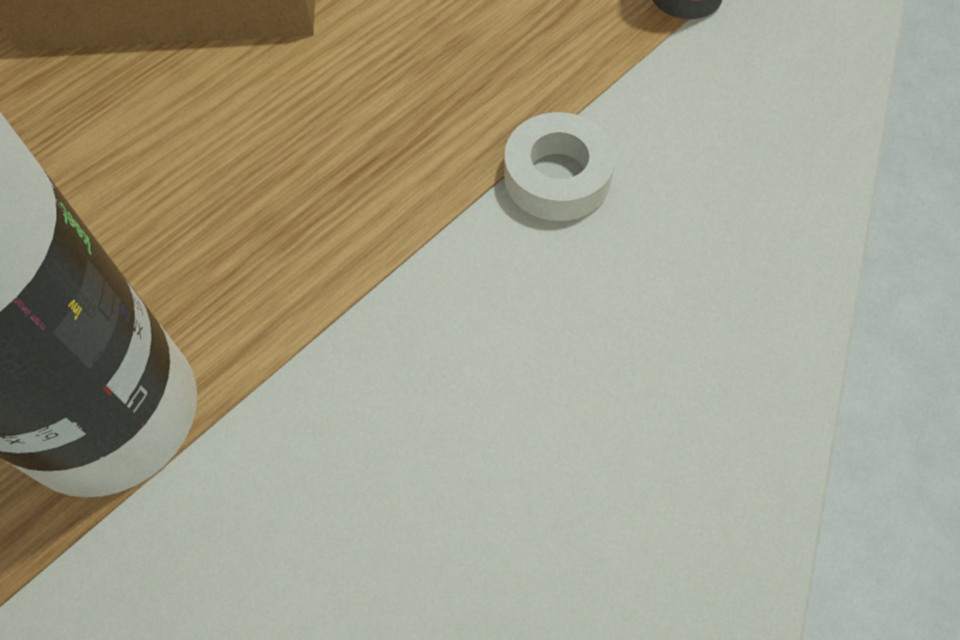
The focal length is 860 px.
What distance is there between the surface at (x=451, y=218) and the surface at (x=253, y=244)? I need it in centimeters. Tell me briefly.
Somewhere around 10.8 cm.
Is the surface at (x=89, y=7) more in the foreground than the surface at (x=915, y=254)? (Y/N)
Y.
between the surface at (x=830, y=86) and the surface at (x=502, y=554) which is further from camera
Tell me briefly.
The surface at (x=830, y=86), by depth.
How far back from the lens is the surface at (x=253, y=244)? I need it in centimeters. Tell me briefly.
I'd estimate 46.3 cm.
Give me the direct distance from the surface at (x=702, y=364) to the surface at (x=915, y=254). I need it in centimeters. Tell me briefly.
Straight line: 112.8 cm.
